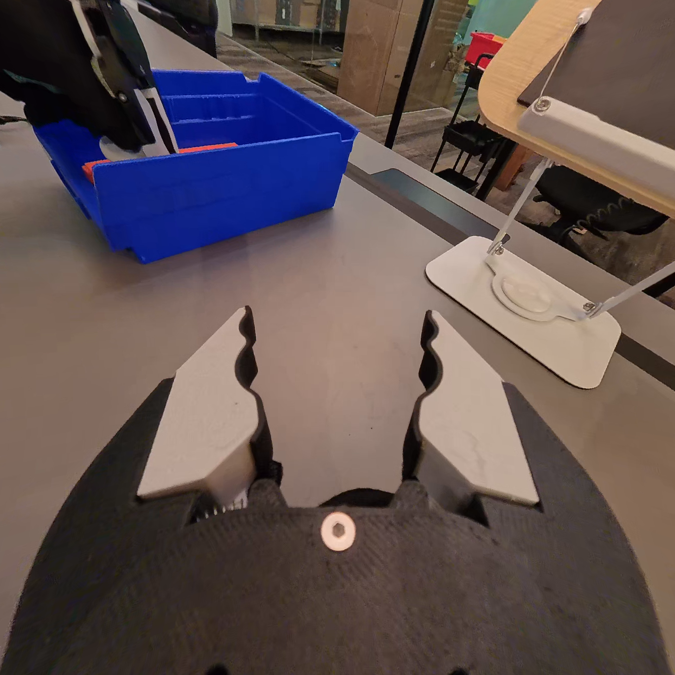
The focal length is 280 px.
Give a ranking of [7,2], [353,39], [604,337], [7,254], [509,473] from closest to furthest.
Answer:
1. [509,473]
2. [7,2]
3. [7,254]
4. [604,337]
5. [353,39]

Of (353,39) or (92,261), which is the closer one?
(92,261)

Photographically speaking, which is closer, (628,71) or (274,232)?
(628,71)

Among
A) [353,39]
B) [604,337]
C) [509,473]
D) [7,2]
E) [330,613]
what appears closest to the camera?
[330,613]

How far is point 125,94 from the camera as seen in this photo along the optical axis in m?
0.244

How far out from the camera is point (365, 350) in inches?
10.89

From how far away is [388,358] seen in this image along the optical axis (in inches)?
10.84

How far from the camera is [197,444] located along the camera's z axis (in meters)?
0.068

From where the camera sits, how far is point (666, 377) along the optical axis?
1.070ft

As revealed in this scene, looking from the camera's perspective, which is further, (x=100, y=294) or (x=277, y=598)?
(x=100, y=294)

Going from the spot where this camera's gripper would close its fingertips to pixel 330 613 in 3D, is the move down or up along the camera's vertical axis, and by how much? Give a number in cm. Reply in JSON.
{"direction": "down", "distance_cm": 5.5}

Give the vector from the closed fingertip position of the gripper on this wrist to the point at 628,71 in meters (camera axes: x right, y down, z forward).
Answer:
(0.229, -0.195, 0.071)

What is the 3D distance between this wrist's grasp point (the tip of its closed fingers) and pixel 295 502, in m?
0.135

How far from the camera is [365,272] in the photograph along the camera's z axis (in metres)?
0.346

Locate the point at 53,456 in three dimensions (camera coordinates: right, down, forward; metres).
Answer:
(-0.182, 0.077, 0.182)

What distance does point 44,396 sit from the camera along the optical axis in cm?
20.2

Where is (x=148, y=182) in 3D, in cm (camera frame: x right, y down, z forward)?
(-15.6, -12.8, 23.4)

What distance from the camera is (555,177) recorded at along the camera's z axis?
1.419 m

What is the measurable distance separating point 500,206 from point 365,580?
104.33 inches

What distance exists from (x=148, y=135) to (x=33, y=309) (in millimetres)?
188

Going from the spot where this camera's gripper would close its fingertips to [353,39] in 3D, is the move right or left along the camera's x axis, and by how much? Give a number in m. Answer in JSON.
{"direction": "right", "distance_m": 0.151}

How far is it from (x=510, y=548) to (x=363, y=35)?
374.5 cm

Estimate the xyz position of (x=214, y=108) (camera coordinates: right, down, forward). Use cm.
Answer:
(-17.4, -32.3, 40.0)

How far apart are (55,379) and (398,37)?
11.559 feet

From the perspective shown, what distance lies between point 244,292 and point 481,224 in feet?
1.330

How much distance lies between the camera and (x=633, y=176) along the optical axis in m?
0.216

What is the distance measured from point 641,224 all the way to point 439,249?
1.478 metres
